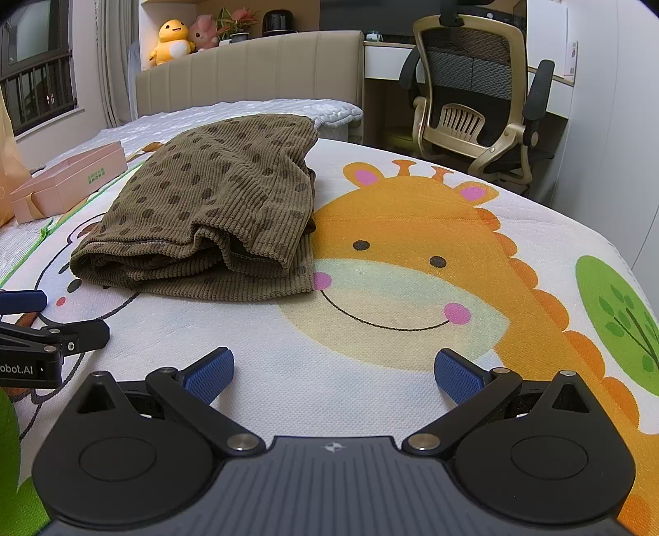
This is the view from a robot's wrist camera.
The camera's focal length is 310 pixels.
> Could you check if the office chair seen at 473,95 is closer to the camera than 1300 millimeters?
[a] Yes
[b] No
a
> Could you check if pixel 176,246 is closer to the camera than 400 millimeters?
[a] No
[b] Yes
b
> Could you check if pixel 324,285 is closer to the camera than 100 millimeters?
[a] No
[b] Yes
a
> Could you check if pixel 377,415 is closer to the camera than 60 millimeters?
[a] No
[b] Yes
a
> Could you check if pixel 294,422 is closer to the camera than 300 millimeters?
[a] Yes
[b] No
a
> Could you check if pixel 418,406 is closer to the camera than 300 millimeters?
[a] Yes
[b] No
a
